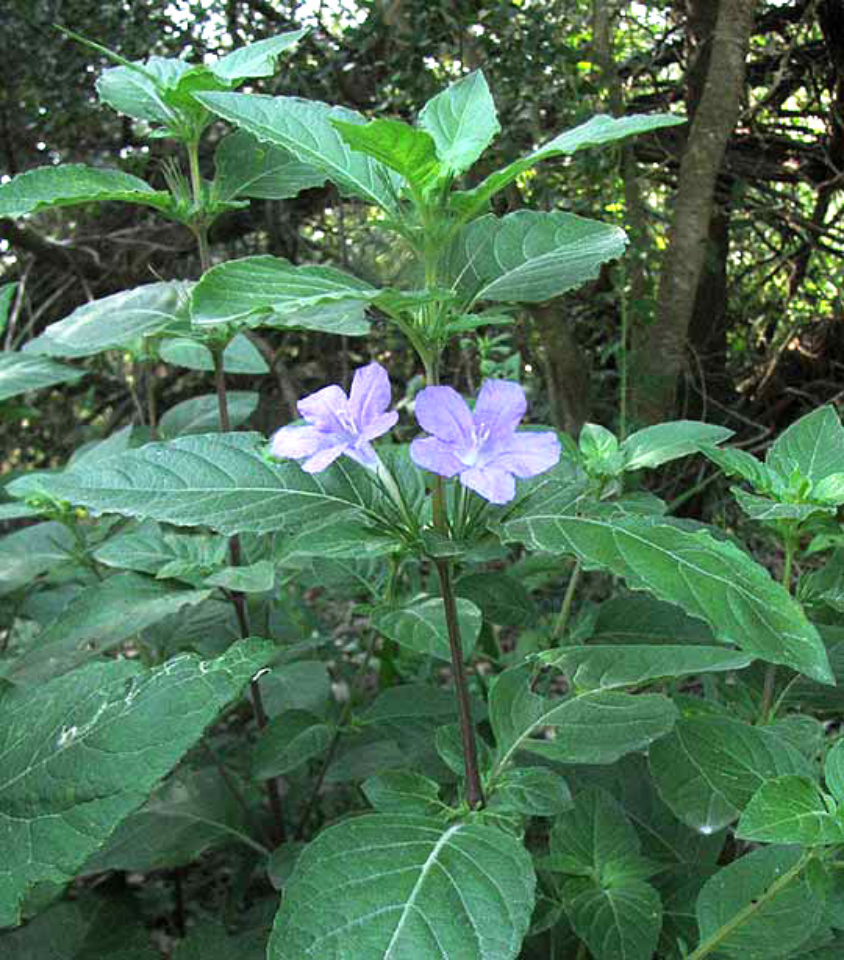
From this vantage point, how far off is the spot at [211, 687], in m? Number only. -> 0.424
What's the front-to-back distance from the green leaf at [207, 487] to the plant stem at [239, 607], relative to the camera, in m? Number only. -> 0.134
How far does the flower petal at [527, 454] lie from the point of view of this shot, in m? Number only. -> 0.427
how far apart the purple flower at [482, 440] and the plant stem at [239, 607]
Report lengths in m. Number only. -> 0.180
